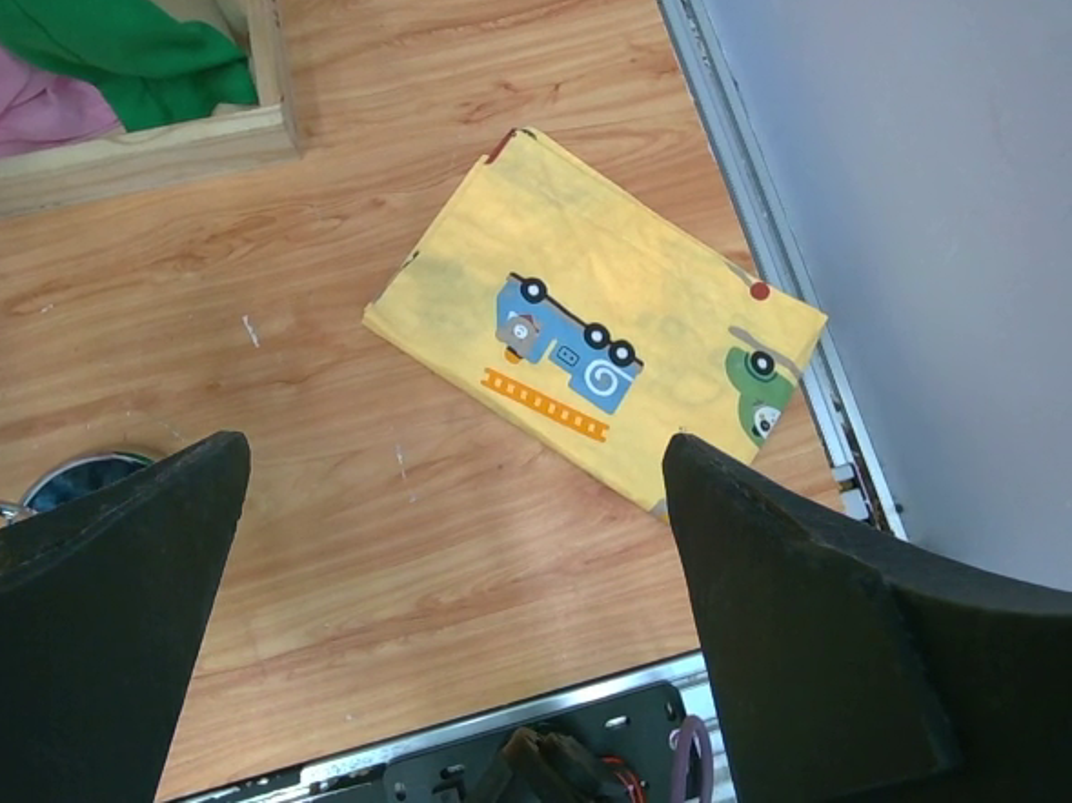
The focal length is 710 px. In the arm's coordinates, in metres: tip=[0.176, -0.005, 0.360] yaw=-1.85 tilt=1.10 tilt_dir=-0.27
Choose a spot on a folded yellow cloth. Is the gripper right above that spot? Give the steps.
Folded yellow cloth: at (608, 321)
Spot straight below the gripper: (478, 508)
Offset right in the image ~ 0.092 m
Offset up in the image ~ 0.130 m
Image right, in the arm's axes = (cos(yaw), sin(yaw)) = (cos(-1.85), sin(-1.85)) = (-0.276, -0.961)
Image up, in the arm's axes = (-sin(yaw), cos(yaw)) = (0.961, -0.276)
Move = offset right * image right + offset up * image up = 0.092 * (-0.276, -0.961) + 0.130 * (0.961, -0.276) = (0.100, -0.124) m
Goal = tip + move = (0.176, -0.005) + (0.100, -0.124) = (0.276, -0.129) m
Distance to move = sqrt(0.100**2 + (-0.124)**2) = 0.159 m
Lined up (within 0.02 m)? 0.159 >= 0.02, so no
